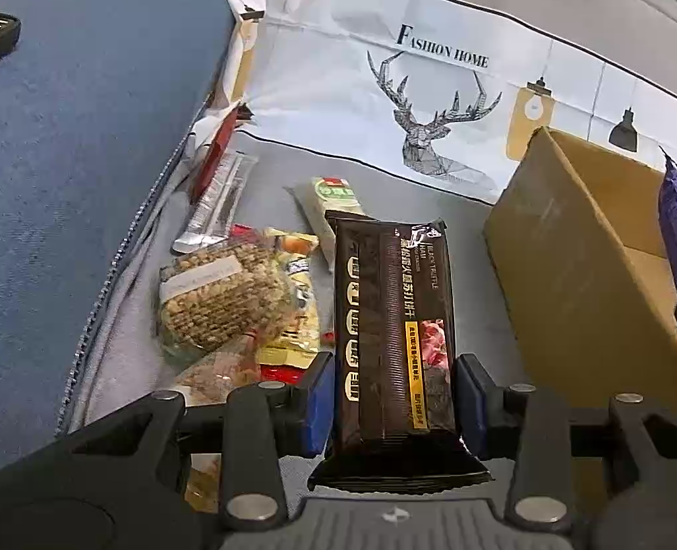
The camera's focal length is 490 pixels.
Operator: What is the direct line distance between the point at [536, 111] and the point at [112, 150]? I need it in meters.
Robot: roughly 0.575 m
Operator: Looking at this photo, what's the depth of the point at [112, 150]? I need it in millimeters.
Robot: About 237 mm.
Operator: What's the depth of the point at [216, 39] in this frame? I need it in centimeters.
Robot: Roughly 43.3 cm.
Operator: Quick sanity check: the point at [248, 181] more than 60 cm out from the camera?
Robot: no
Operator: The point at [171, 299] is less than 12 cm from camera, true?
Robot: no
